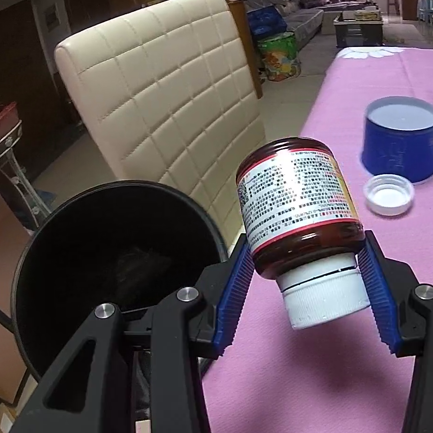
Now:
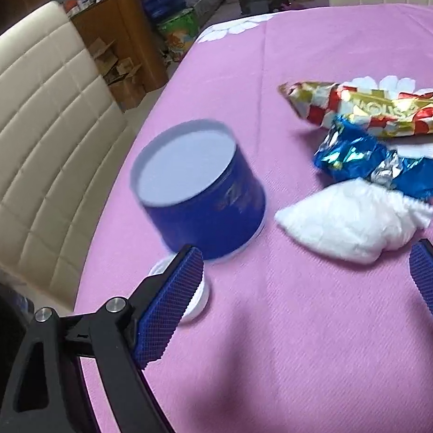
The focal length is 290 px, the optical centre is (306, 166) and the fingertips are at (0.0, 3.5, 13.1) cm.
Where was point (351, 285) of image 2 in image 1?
out of view
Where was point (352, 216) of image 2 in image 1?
out of view
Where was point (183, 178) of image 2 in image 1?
[406, 122]
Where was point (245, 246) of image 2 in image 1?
[430, 179]
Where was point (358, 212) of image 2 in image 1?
out of view
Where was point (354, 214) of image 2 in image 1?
out of view
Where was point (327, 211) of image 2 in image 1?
out of view
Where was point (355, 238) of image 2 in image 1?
out of view
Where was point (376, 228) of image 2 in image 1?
out of view
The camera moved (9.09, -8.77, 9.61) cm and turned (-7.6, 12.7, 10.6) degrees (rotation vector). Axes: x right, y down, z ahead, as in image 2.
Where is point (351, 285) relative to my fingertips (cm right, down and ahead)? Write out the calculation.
Match in image 1: out of view, so can't triangulate
Depth by eye: about 14.5 cm
Right of the camera: about 2.4 cm
Down from the camera: about 6.4 cm
Offset = (right, down, depth) - fingertips = (2.4, 6.4, 14.5) - (0.0, 3.5, 13.1) = (2.4, 2.9, 1.4) cm
Between the fingers? no
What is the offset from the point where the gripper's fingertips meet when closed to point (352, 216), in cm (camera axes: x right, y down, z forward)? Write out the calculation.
Match in image 1: out of view, so can't triangulate
Depth by eye: about 14.8 cm
Right of the camera = (x - centre x) * depth / focal length = (352 - 306) * 14.8 / 290 = 2.3 cm
Down from the camera = (y - centre y) * depth / focal length = (216 - 166) * 14.8 / 290 = 2.6 cm
Offset = (right, down, depth) - fingertips = (2.3, 2.6, 14.8) - (0.0, 3.5, 13.1) = (2.3, -0.9, 1.7) cm
Between the fingers? no
